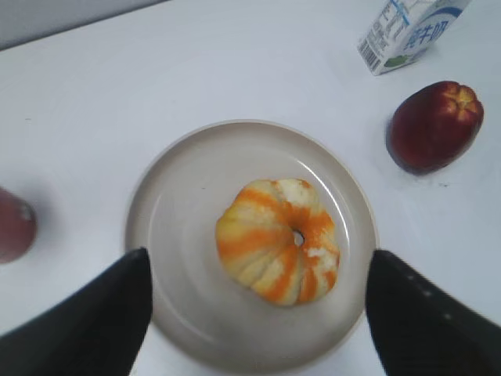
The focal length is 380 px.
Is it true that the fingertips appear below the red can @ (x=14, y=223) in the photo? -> Yes
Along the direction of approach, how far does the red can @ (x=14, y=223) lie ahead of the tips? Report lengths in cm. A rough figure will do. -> Approximately 18 cm
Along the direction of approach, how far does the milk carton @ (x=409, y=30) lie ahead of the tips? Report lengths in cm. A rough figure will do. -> Approximately 31 cm
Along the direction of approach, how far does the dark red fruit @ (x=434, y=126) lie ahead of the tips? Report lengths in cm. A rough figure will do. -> Approximately 24 cm
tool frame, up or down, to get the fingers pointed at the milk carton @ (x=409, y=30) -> Up
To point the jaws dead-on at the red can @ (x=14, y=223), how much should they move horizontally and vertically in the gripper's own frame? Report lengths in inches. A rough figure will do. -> Left: 8 in and down: 3 in
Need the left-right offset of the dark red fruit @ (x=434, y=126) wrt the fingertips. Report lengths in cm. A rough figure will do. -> Right: 16 cm
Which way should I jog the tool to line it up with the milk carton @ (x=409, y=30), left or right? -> Right
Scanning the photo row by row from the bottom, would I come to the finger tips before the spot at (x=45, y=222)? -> Yes
